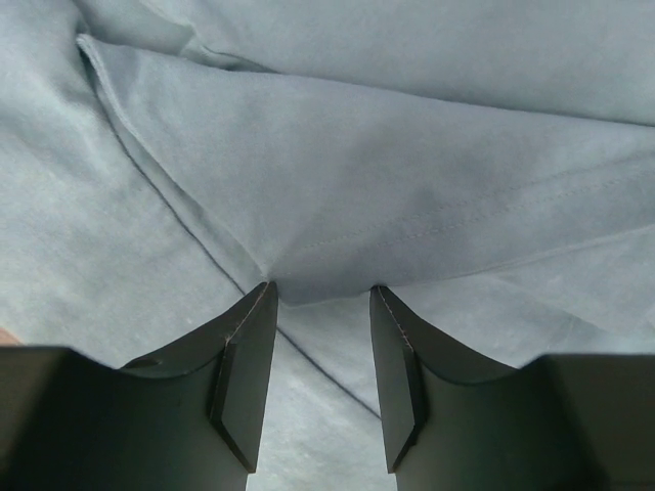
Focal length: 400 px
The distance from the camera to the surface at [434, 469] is 2.7 in.
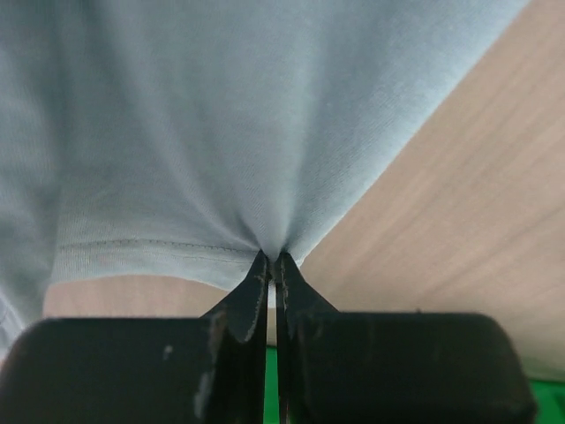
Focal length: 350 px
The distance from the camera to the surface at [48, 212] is 5.4 in.
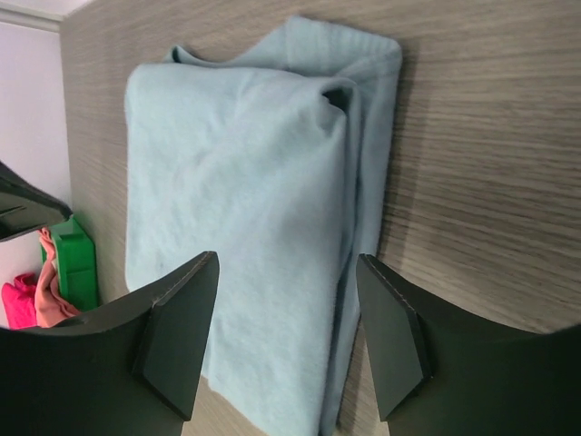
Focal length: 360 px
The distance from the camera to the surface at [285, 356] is 7.3 in.
